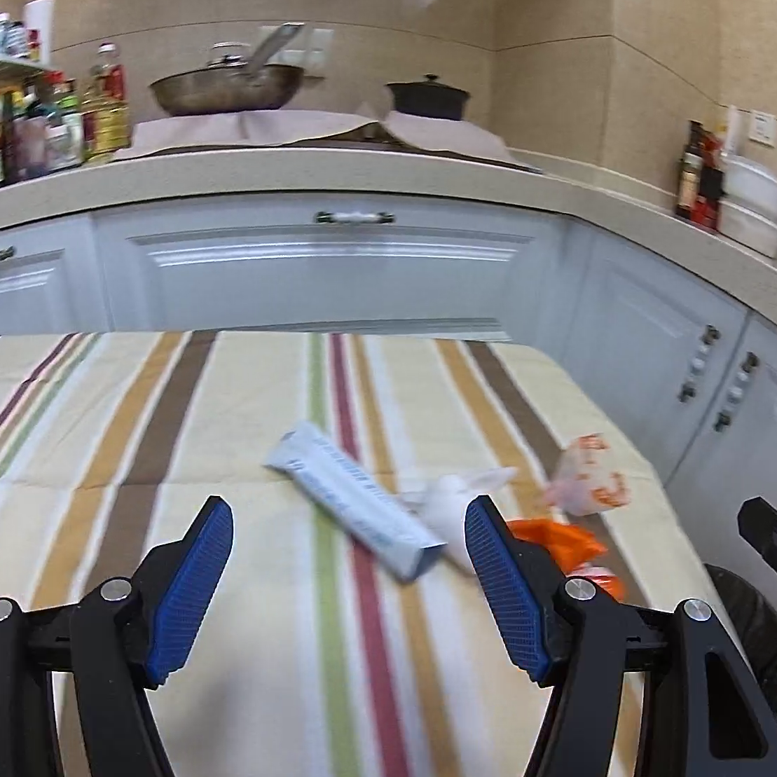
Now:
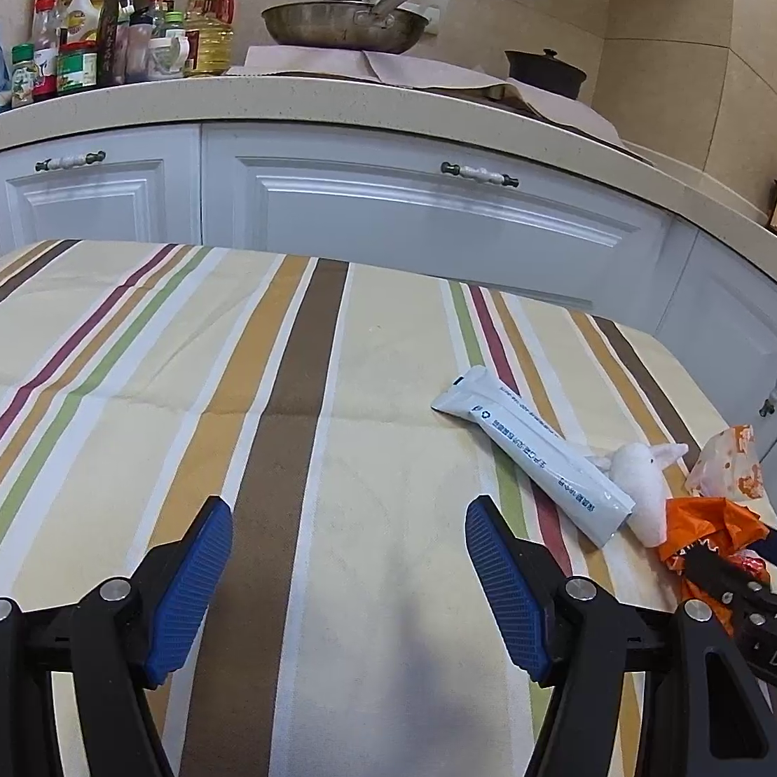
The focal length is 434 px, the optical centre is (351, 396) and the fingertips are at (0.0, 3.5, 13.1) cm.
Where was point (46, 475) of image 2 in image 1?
out of view
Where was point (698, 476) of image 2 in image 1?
[553, 490]
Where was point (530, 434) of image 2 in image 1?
[334, 481]
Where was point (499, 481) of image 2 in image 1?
[315, 525]
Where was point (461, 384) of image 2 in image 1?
[290, 438]
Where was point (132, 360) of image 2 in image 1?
[31, 448]
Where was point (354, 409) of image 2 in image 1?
[194, 473]
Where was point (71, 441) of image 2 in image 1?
out of view
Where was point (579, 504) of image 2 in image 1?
[377, 543]
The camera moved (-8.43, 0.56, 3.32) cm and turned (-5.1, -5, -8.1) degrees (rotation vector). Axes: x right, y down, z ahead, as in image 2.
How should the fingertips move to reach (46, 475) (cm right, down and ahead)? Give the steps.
Match in image 1: out of view, so can't triangulate
Depth by eye ≈ 17.5 cm
Right of the camera ≈ -15.2 cm
Down from the camera ≈ 4.0 cm
From the fingertips = (right, down, depth) - fingertips = (-15.2, 4.0, 17.5) - (0.0, 3.5, 13.1) = (-15.2, 0.5, 4.4) cm
Between the fingers? no
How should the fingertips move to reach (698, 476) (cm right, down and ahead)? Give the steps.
Match in image 1: (553, 490)
Lens distortion: too large to triangulate
Depth by eye ≈ 21.1 cm
Right of the camera ≈ 22.6 cm
Down from the camera ≈ 5.2 cm
From the fingertips = (right, down, depth) - fingertips = (22.6, 5.2, 21.1) - (0.0, 3.5, 13.1) = (22.6, 1.7, 8.0) cm
Between the fingers? no
